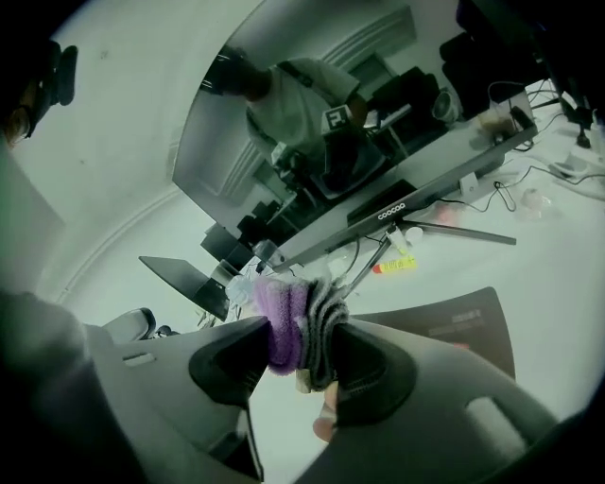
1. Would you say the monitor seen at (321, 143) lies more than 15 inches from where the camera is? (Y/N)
N
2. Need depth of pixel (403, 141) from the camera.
5 inches
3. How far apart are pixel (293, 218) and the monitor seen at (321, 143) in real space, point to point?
5 inches
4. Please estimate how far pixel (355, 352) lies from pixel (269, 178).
9 inches
